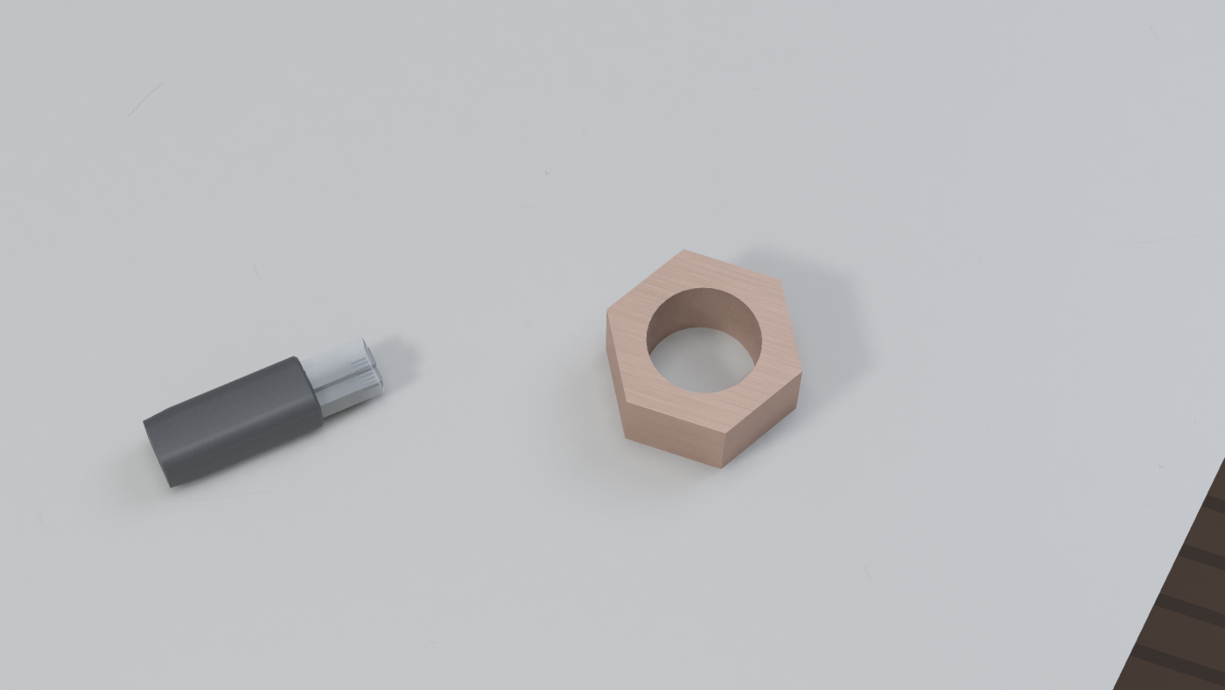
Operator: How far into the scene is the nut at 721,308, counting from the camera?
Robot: 65.8cm
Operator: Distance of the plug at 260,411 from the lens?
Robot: 64.4cm
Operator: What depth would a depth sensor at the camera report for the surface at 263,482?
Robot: 65.2cm
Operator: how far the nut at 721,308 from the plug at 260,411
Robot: 10.3cm
